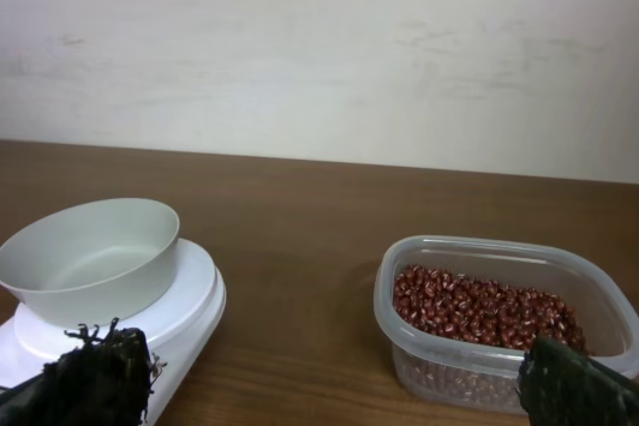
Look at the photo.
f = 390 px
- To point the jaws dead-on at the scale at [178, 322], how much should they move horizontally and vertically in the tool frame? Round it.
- It's 12 cm left and 12 cm down in the gripper's frame.
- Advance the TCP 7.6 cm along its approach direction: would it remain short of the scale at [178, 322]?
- yep
